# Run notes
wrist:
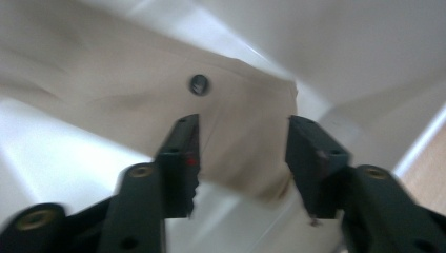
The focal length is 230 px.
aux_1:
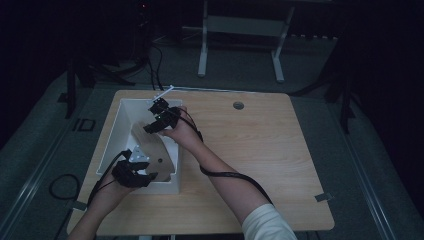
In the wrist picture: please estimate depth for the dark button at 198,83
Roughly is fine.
It's roughly 18cm from the lens.
